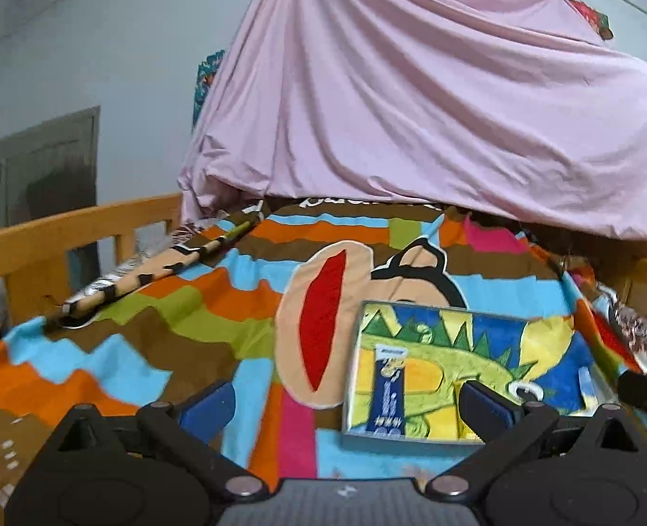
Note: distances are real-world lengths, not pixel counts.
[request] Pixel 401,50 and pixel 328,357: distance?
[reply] They're about 745 mm apart.
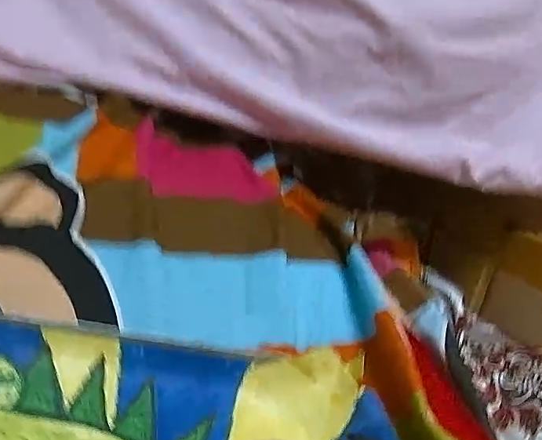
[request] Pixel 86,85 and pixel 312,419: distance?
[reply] They're about 386 mm apart.
